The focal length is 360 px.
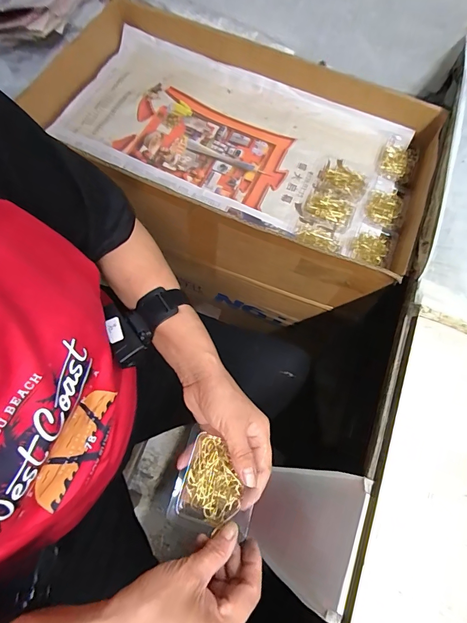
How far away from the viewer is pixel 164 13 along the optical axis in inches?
24.17

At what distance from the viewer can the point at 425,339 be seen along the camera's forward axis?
1.309 feet

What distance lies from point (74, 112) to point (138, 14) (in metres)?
0.219

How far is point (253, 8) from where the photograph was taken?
0.648 metres

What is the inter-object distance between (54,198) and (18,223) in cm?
4.4

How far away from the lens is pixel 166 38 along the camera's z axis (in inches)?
25.34

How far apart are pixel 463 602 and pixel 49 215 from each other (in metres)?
0.460

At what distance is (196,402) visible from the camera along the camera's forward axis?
365 millimetres

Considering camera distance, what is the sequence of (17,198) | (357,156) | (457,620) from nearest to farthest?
(17,198) → (457,620) → (357,156)

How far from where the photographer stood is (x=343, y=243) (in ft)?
1.731

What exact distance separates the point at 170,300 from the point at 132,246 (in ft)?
0.239

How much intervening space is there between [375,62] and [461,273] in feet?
1.542

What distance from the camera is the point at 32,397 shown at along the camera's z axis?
0.267 m

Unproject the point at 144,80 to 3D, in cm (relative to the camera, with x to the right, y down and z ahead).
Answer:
(-15.5, -40.1, 62.9)

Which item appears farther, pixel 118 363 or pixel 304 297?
pixel 304 297

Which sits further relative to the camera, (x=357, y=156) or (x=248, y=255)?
(x=357, y=156)

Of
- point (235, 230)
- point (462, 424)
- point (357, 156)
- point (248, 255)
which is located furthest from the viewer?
point (357, 156)

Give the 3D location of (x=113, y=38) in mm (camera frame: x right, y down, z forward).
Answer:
(-221, -501, 666)

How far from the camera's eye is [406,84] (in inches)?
26.34

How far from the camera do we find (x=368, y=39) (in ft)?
2.064

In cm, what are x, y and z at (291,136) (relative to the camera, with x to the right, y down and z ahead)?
(9.8, -29.5, 61.2)

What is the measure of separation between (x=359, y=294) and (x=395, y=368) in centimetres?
15.8

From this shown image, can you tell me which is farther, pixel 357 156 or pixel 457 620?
pixel 357 156
